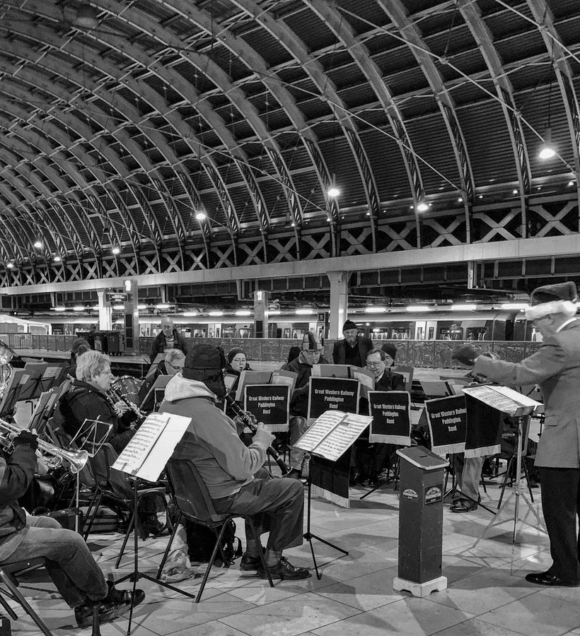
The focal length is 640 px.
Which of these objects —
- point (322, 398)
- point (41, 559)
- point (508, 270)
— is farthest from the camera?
point (508, 270)

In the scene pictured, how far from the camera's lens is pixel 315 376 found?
854 cm

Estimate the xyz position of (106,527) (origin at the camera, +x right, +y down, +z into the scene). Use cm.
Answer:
(-176, 202, 598)

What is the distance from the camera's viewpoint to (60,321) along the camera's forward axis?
4370cm

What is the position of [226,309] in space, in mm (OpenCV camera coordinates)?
(-4096, -514, 40916)

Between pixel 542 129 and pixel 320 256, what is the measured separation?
1049 centimetres

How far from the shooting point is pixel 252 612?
409 centimetres

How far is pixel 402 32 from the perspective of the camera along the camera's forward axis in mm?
18648

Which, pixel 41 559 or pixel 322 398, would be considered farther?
pixel 322 398

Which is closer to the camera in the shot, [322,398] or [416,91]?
[322,398]

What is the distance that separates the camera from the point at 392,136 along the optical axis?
2133cm

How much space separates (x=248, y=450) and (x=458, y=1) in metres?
16.6

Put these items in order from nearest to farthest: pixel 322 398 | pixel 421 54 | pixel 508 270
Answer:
pixel 322 398 → pixel 421 54 → pixel 508 270

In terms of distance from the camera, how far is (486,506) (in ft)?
22.5

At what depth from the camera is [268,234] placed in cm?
2903

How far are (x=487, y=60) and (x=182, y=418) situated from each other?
18.0 metres

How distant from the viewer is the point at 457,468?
723 centimetres

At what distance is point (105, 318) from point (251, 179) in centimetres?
1352

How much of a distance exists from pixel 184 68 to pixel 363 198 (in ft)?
27.7

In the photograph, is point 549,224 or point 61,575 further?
point 549,224

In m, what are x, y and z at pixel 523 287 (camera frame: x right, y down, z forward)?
(10.34, -1.35, 28.70)

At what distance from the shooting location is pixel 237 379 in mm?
9110

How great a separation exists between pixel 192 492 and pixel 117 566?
1.32 m
